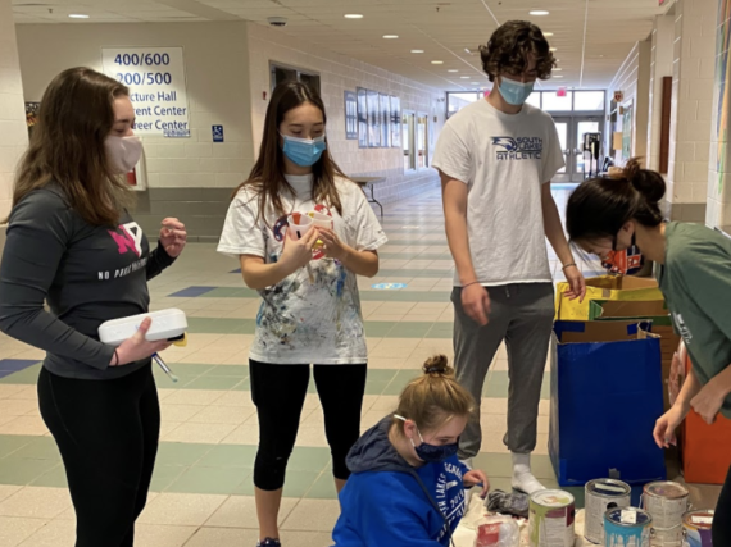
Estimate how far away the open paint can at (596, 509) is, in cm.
300.4
